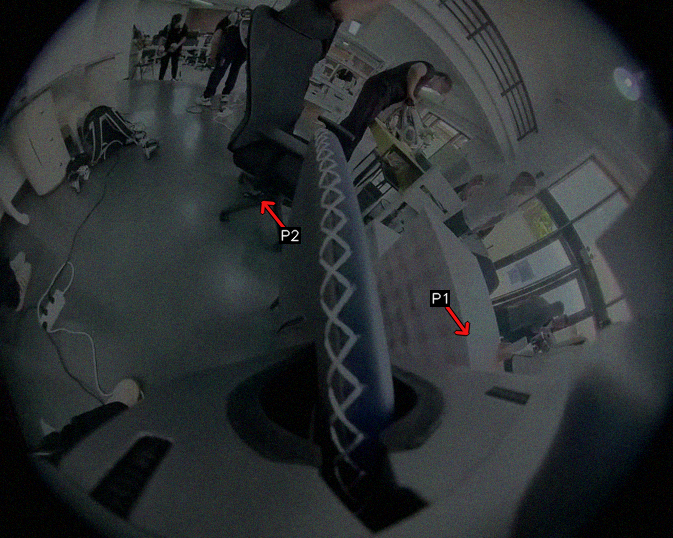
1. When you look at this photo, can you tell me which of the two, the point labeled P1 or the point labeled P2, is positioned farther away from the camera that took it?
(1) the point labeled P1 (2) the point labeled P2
2
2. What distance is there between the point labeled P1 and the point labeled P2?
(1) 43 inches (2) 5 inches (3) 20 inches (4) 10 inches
1
